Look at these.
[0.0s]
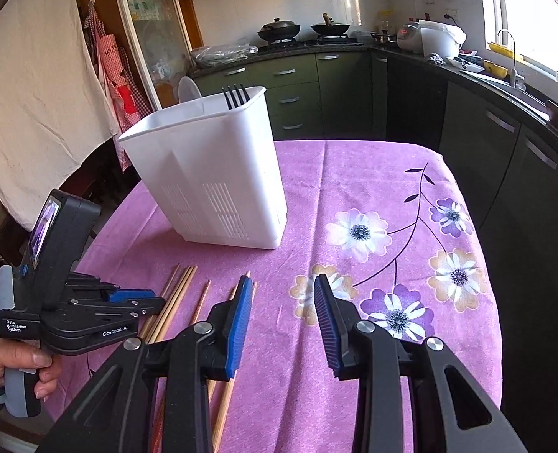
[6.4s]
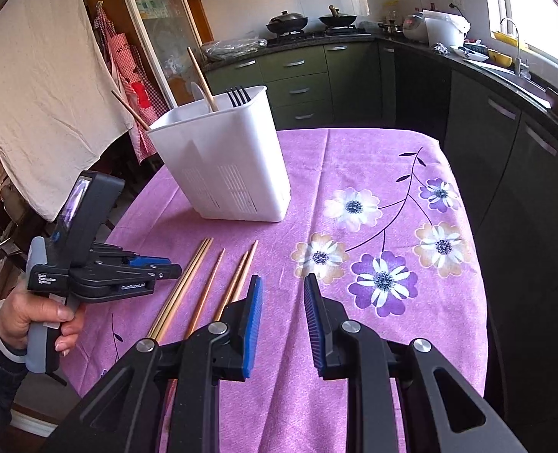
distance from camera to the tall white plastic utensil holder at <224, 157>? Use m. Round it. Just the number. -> 0.23
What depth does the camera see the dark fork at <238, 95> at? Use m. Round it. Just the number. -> 0.23
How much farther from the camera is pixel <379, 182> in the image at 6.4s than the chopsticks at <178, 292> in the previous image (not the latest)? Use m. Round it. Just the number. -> 0.07
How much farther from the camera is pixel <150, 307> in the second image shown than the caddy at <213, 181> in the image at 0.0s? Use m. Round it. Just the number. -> 0.06
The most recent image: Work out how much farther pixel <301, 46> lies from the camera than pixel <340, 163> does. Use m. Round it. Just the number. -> 0.93
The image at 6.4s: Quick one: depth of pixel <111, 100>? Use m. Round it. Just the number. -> 0.90
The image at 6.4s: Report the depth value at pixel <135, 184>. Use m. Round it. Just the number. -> 2.04
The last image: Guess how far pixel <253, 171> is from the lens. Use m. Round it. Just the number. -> 0.24
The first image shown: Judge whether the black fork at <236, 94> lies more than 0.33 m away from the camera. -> No.
